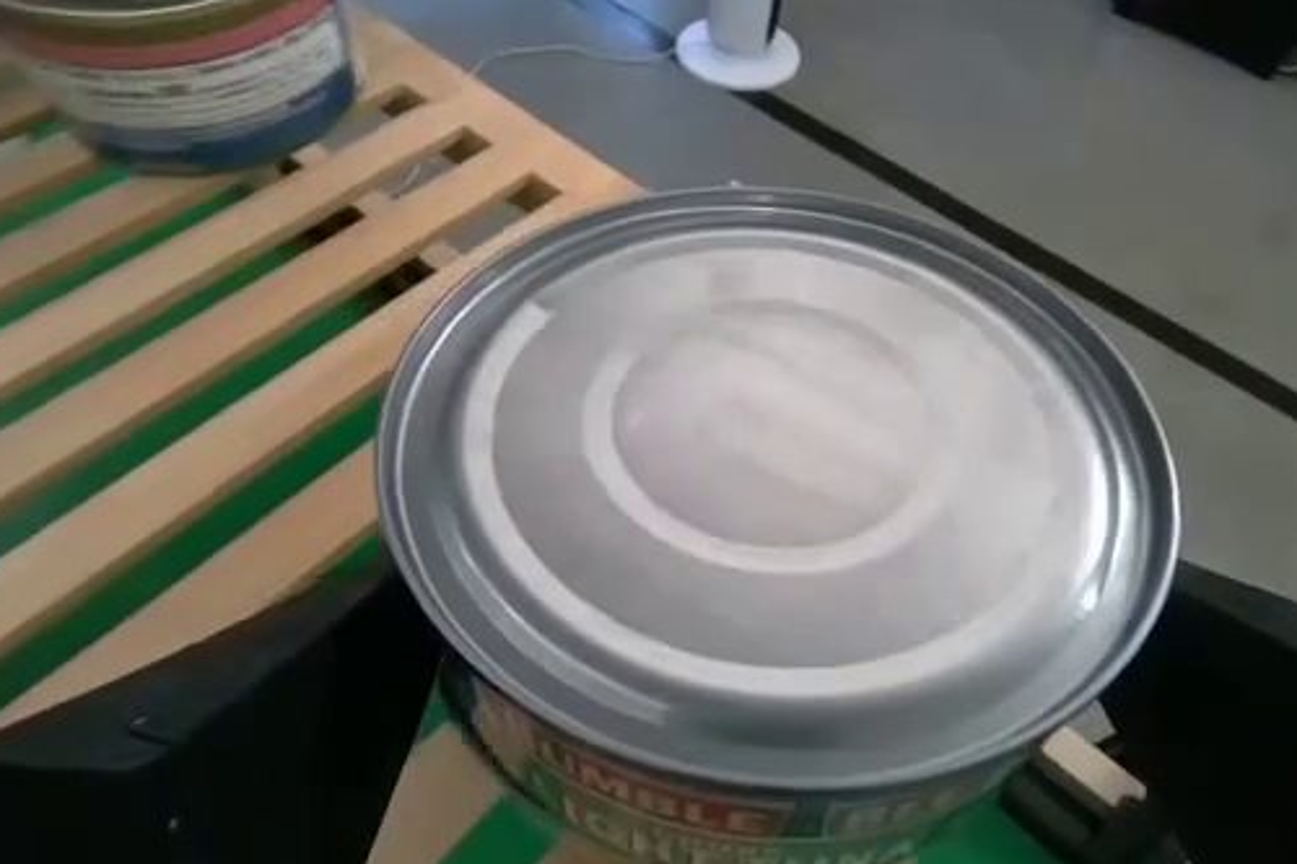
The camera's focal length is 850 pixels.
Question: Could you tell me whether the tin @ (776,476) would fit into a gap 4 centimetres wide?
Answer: no

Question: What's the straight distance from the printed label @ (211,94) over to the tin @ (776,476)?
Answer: 17.6 centimetres

